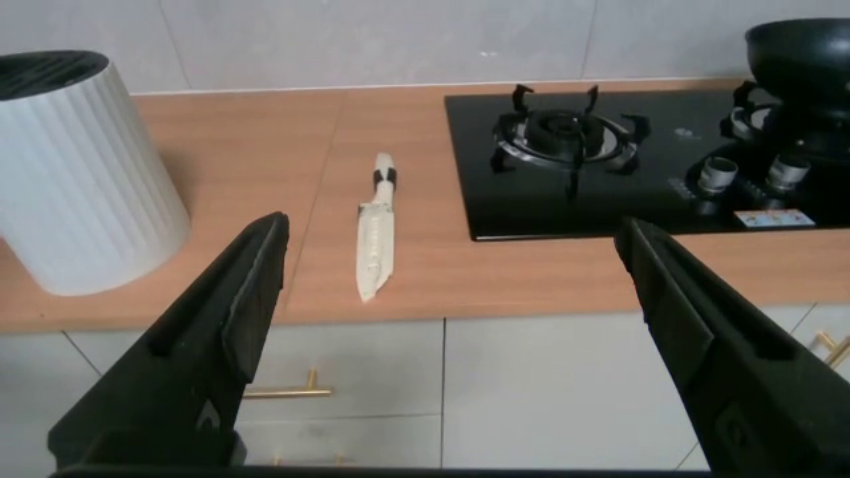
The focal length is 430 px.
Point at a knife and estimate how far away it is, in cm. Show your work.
Position in the image: (376, 240)
Opposite edges: (358, 227), (394, 228)
Span in the image = sqrt((394 - 358)^2 + (228 - 227)^2) = 36 px
Physical span ≈ 4.2 cm
Distance from the camera = focal length * physical span / span in the image = 430 * 4.2 / 36 = 50.2 cm
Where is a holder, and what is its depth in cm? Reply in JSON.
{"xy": [83, 166], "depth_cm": 37.3}
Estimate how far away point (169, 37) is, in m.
0.806
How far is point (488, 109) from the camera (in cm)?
74.7
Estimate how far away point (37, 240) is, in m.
0.385
